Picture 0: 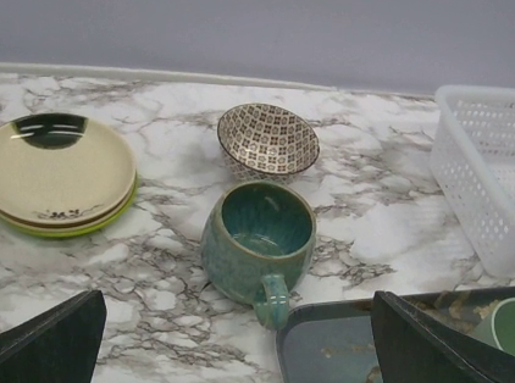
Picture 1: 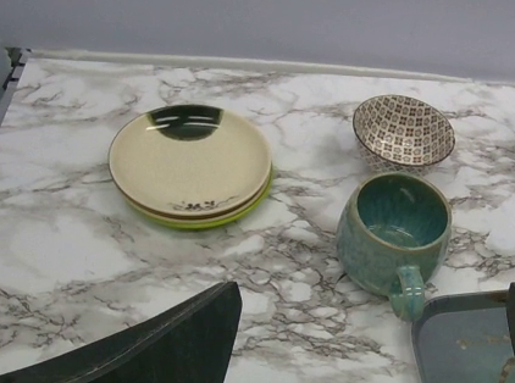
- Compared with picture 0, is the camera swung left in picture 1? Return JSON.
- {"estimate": "yes"}
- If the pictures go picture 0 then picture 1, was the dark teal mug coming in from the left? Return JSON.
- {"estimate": "yes"}
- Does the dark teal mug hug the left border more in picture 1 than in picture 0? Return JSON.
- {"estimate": "no"}
